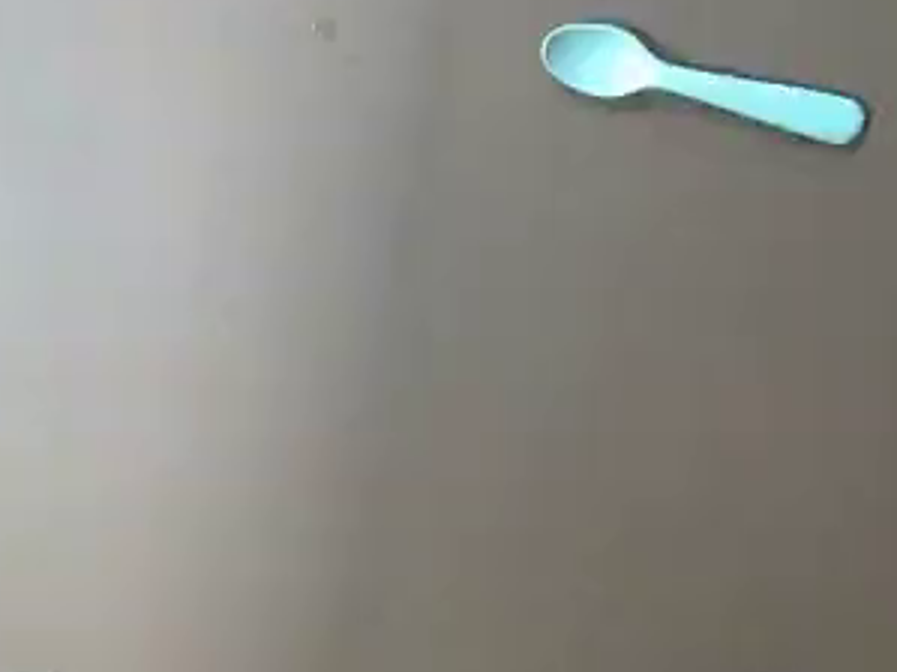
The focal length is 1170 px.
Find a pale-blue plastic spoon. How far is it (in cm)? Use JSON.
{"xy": [700, 91], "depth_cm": 55.6}
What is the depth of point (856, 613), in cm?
62.6
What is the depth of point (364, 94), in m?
0.561
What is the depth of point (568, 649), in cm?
63.5
